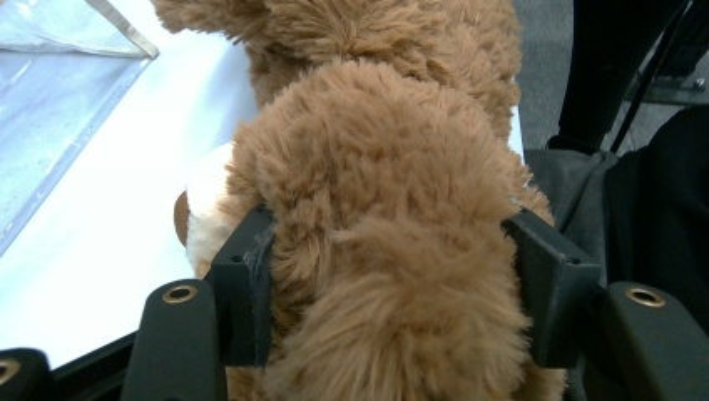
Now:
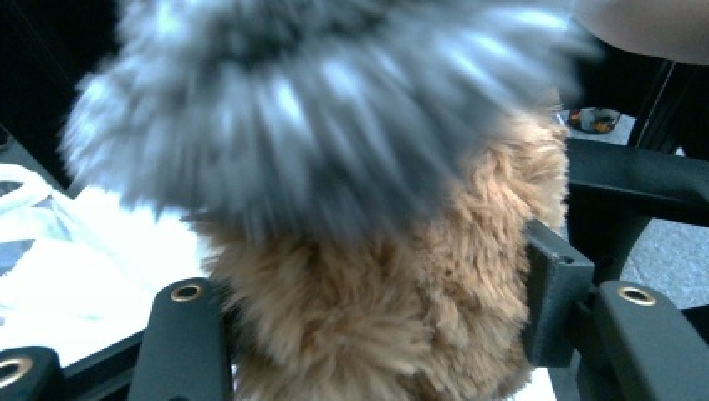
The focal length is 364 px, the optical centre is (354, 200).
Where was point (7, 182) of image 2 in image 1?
out of view
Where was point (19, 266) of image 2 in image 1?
out of view
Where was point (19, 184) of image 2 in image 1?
out of view
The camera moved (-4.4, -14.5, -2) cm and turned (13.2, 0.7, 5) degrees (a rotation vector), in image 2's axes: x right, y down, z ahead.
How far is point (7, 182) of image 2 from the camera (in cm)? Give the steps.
In image 1: out of view, so can't triangulate
Depth ≈ 19.8 cm
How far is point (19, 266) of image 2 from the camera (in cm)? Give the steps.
In image 1: out of view, so can't triangulate
Depth ≈ 40.4 cm
